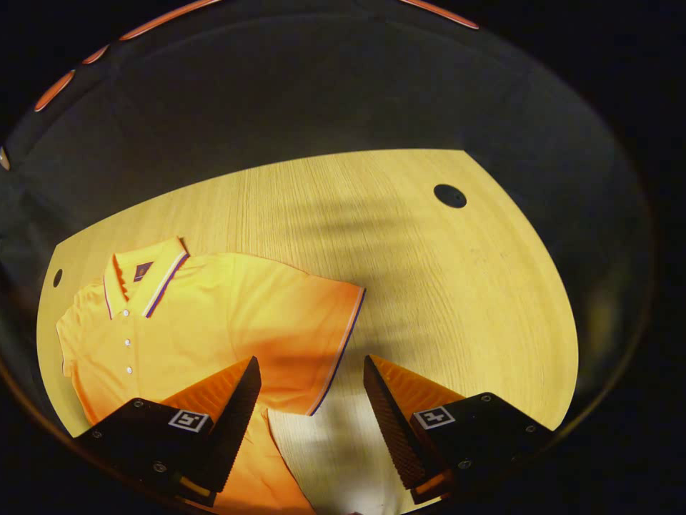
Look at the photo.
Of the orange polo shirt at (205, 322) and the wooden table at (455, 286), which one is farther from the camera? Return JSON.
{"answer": "wooden table"}
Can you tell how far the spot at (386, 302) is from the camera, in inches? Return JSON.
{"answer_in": 8.5}
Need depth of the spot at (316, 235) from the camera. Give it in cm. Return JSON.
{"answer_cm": 26.0}
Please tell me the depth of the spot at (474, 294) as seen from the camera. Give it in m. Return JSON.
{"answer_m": 0.219}
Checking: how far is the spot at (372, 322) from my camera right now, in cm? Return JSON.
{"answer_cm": 20.5}
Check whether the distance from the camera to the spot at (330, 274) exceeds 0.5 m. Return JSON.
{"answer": false}
